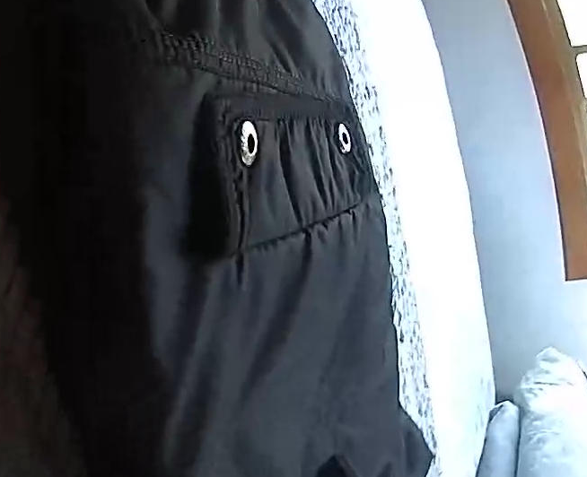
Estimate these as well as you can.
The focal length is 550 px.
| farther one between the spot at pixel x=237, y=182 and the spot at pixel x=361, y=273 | spot at pixel x=361, y=273 |
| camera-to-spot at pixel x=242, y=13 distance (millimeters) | 192 |
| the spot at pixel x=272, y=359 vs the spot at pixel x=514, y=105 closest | spot at pixel x=272, y=359 |
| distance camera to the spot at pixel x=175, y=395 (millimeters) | 141 |
